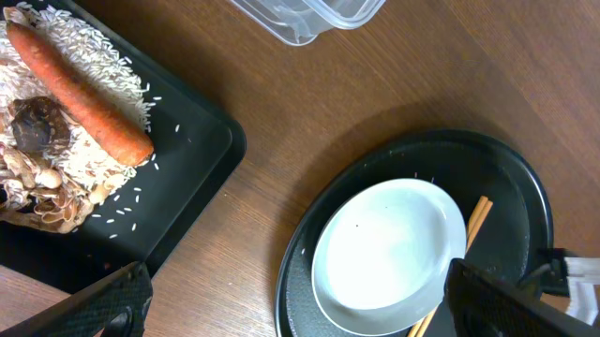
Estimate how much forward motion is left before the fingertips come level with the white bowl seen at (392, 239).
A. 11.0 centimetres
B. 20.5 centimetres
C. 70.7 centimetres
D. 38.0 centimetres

B

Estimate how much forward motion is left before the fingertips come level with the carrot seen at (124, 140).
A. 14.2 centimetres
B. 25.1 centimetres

A

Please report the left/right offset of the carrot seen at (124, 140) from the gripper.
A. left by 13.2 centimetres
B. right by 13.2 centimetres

A

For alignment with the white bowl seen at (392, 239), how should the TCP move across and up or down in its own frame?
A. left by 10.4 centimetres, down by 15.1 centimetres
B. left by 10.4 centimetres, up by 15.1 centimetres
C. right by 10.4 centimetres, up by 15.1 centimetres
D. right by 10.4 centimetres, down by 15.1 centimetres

D

